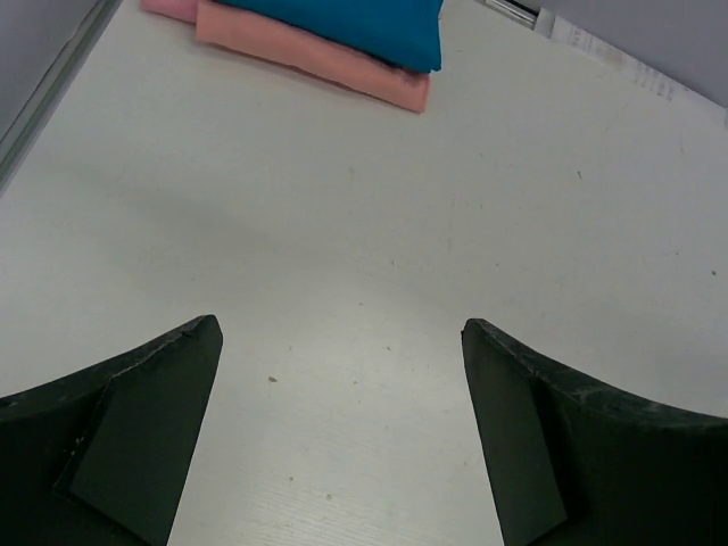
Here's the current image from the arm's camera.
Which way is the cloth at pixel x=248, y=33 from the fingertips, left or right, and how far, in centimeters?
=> 9.4 to the left
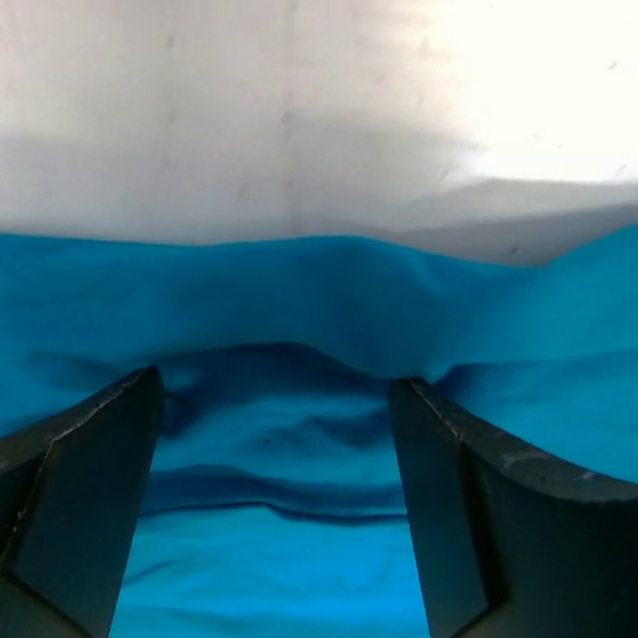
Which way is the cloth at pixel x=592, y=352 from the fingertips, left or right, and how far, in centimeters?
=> 8.0 to the right
